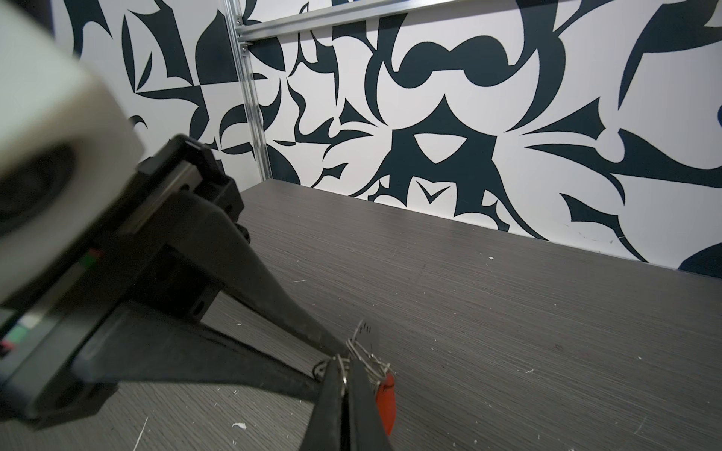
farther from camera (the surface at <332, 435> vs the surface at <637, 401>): surface at <637, 401>
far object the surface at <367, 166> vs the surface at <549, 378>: surface at <367, 166>
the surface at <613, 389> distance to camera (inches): 11
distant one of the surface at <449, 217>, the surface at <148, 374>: surface at <449, 217>
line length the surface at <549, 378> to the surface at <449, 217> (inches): 15
